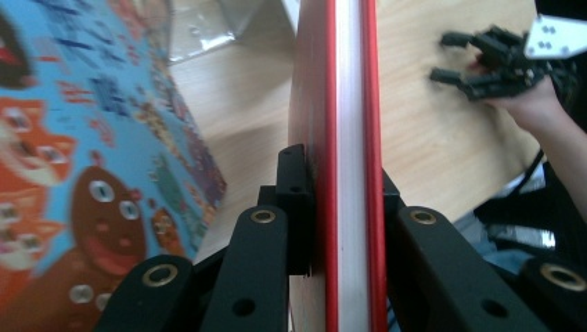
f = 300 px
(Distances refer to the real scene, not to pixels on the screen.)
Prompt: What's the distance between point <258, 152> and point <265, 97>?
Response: 6.4 centimeters

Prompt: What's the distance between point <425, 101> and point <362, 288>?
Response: 44.5 centimeters

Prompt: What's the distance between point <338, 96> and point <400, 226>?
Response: 3.5 centimeters

